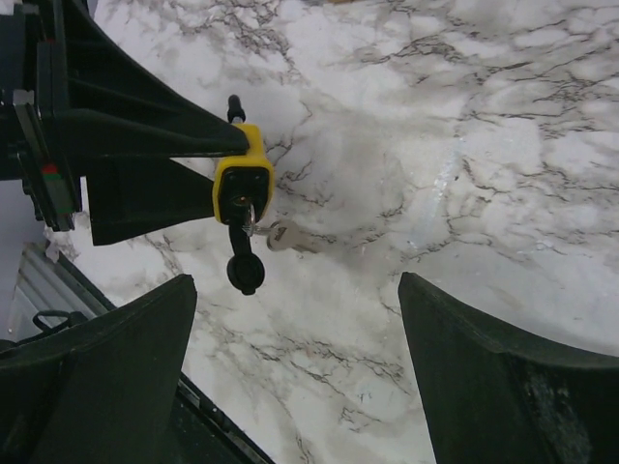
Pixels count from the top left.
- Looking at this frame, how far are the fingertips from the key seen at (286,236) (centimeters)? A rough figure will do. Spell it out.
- eleven centimetres
